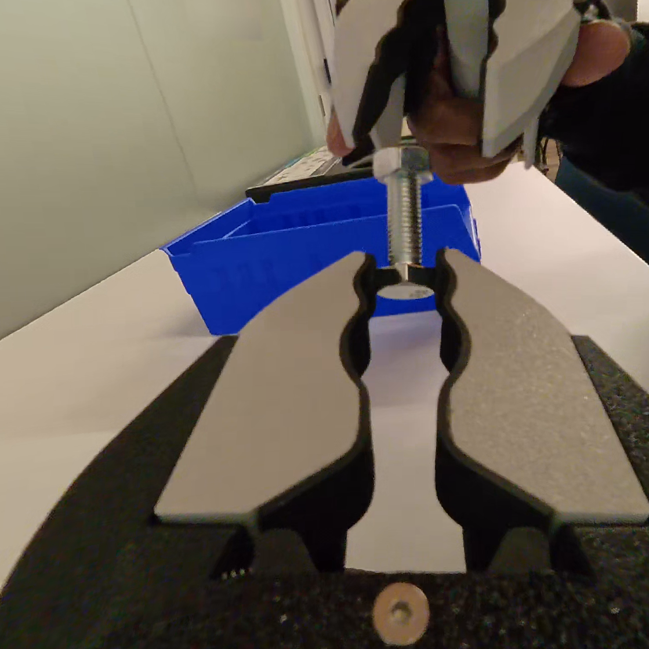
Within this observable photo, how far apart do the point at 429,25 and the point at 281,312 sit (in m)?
0.127

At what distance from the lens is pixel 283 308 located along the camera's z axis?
10.7 cm

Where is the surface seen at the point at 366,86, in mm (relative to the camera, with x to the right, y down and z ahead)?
(12, -69, 130)

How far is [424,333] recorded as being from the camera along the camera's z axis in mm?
395

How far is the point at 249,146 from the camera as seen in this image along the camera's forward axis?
141.3cm

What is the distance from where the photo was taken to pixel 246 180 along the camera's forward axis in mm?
1366

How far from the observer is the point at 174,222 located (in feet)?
3.370

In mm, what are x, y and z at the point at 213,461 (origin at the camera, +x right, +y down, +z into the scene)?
(-16, 20, 76)

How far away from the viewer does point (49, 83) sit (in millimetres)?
767

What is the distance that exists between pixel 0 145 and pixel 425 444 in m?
0.702

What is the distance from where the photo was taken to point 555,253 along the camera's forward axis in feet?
1.584

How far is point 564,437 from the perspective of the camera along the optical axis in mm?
71

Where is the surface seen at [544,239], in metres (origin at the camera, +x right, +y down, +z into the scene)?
(0.270, -0.106, 0.529)

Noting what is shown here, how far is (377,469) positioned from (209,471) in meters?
0.211

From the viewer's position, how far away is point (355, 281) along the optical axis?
0.113m
